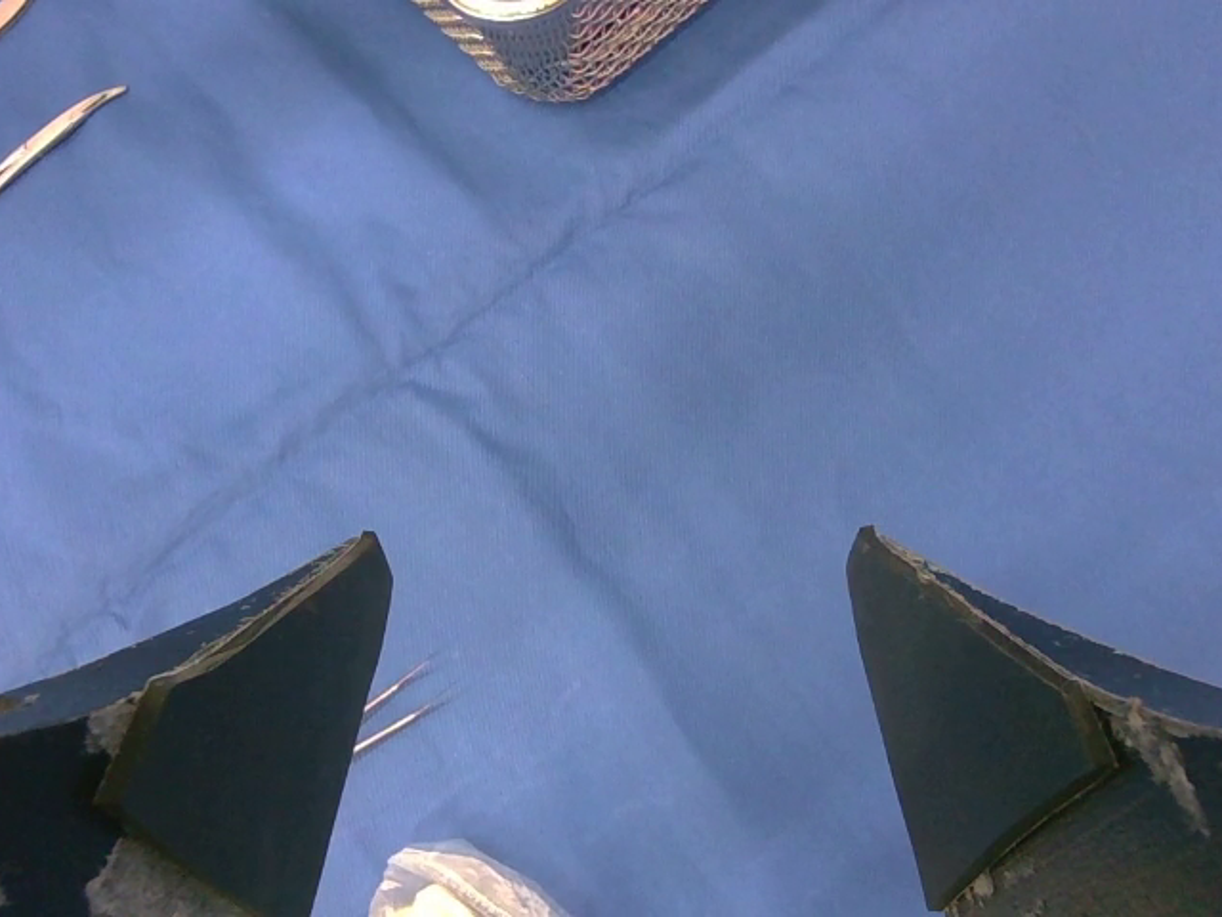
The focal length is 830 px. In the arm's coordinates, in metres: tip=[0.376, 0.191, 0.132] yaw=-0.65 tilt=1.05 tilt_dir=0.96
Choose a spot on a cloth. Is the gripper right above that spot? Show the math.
Cloth: at (957, 272)
Where the gripper would land: (641, 573)
Error right in the image ≈ 0.105 m
Error up in the image ≈ 0.097 m
Image right, in the arm's axes = (cos(yaw), sin(yaw)) = (cos(-0.65), sin(-0.65)) = (0.796, -0.605)
Image up, in the arm's axes = (-sin(yaw), cos(yaw)) = (0.605, 0.796)
Move = error right × image right + error up × image up = 0.105 × (0.796, -0.605) + 0.097 × (0.605, 0.796) = (0.142, 0.014) m
New position = tip + move = (0.376, 0.191) + (0.142, 0.014) = (0.518, 0.205) m
Distance to move = √(0.142² + 0.014²) = 0.143 m
Lined up (within 0.02 m)? 0.143 ≥ 0.02, so no
